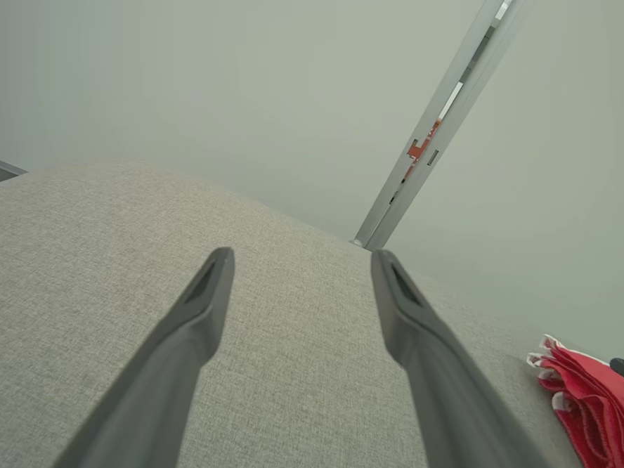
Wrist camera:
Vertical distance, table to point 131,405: 138 mm
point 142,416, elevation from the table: 138 mm
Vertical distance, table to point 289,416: 0 mm
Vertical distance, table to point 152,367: 139 mm
